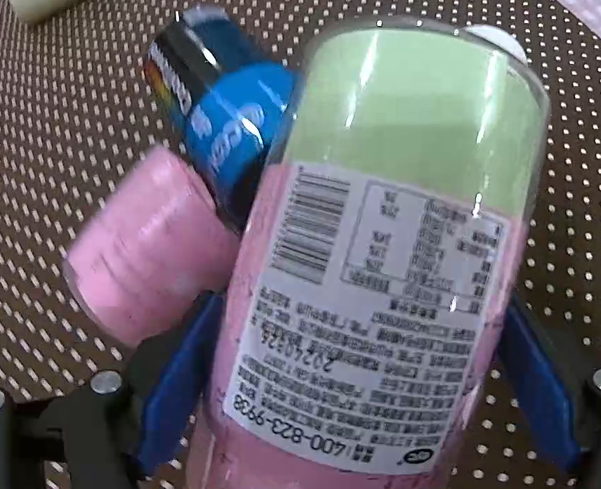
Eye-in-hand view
Q: Distance of the white label at <371, 287> from the lens? Report lengths in centimeters.
A: The depth is 8.0 cm.
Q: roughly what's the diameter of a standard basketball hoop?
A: About 46 cm (18 inches)
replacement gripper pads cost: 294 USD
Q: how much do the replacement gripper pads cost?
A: The replacement gripper pads cost 294 USD.
Q: Which of the spot at <146, 244> and point <209, 83> is the camera farther from?
A: point <209, 83>
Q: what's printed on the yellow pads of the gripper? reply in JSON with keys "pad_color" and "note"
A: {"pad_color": "blue", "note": "The gripper pads are blue, not yellow, and no print is visible on them."}
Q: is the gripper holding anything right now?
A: Yes, it has a pink and green cylindrical container between its jaws.
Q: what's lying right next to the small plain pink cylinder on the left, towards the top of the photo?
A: A blue and black cylindrical container is lying next to it.
